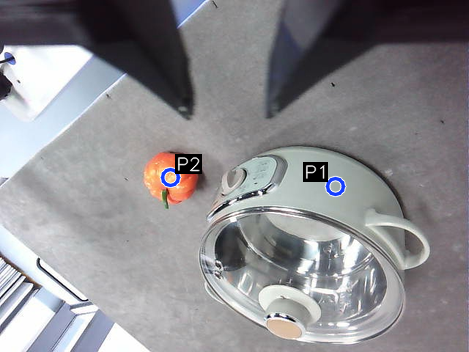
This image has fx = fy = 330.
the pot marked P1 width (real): 22.4 centimeters
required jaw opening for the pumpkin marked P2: 8.1 centimeters
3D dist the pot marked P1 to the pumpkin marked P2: 23.6 centimeters
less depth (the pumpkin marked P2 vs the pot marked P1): The pot
